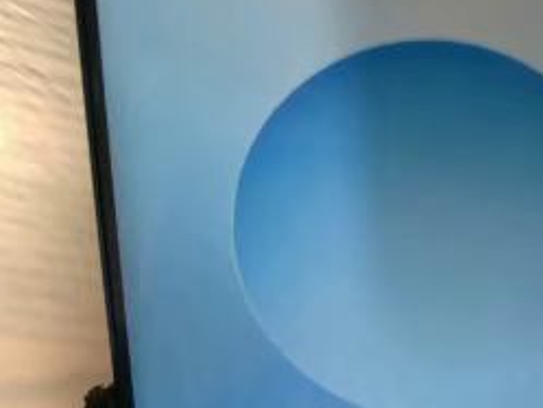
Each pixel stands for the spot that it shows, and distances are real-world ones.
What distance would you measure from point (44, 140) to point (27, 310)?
0.062m

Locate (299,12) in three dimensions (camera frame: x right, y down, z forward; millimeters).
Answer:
(3, -19, 72)

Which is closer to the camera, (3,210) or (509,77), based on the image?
(509,77)

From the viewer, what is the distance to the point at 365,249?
78 millimetres

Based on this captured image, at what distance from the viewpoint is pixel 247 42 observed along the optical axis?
7.4cm

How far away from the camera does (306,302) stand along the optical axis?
3.23 inches

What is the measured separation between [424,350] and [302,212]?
0.021 m

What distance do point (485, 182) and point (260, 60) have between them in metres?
0.027

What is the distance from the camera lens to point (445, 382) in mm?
81

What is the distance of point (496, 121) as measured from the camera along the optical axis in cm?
7.1

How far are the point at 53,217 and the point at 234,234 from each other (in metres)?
0.125

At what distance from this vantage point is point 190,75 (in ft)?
0.252

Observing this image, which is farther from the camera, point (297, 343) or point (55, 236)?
point (55, 236)

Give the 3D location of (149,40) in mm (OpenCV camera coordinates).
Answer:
(-12, -17, 77)

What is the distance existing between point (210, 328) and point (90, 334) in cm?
15.6

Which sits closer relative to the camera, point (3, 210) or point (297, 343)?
point (297, 343)

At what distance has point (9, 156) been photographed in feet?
0.590

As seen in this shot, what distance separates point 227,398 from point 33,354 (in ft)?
0.526

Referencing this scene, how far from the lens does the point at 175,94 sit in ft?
0.256

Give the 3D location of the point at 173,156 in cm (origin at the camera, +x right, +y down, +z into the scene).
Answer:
(-1.0, -0.5, 8.0)

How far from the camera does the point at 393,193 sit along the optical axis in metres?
0.076
